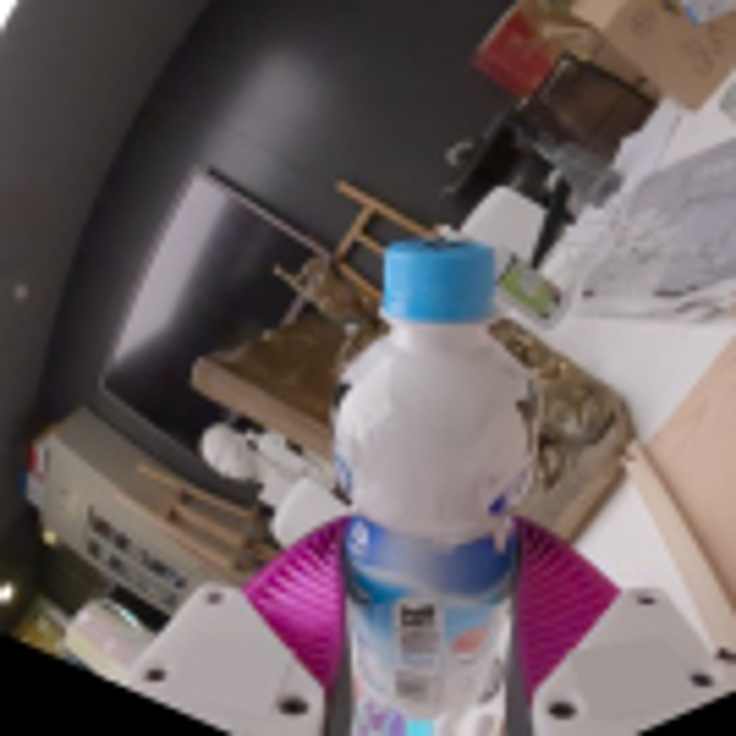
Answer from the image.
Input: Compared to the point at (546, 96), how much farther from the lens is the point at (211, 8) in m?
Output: 0.4
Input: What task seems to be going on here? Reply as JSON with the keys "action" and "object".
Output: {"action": "gripping", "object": "plastic bottle"}
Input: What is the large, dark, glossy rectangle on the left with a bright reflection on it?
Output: A screen, probably a television
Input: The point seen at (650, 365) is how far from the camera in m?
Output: 0.4
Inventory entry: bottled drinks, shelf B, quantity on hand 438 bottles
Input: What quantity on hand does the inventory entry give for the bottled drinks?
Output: The entry gives a quantity on hand of 438 bottles.
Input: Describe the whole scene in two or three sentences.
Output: A gripper with ribbed magenta fingers and pale side plates is holding a plastic bottle upright in the view. Behind it is a cluttered, tilted indoor scene with a white surface, cardboard boxes, wooden furniture and a large dark screen. The far wall is dark.
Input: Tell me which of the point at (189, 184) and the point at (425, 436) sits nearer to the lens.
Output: point at (425, 436)
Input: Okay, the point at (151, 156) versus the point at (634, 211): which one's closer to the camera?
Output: point at (634, 211)
